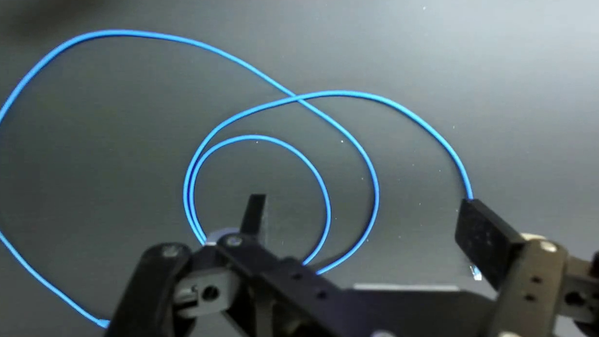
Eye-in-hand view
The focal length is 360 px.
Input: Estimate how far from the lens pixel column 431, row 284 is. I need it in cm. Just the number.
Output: 52.6
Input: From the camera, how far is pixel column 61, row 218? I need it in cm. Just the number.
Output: 60.5
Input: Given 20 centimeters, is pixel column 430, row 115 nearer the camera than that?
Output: No
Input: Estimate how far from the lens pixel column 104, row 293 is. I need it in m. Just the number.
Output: 0.633
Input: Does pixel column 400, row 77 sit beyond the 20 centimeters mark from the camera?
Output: Yes
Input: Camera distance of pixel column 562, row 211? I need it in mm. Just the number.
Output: 470
